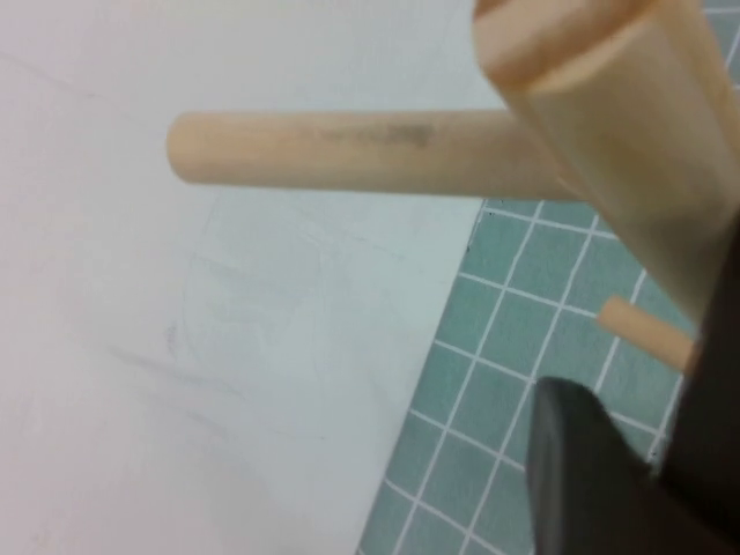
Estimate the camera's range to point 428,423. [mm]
around 454 mm
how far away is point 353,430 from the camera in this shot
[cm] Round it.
around 47 cm
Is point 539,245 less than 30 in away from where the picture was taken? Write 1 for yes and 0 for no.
1
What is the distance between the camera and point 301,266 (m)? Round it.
around 0.40 m
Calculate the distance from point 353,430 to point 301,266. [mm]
around 130 mm
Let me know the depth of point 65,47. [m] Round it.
around 0.30 m
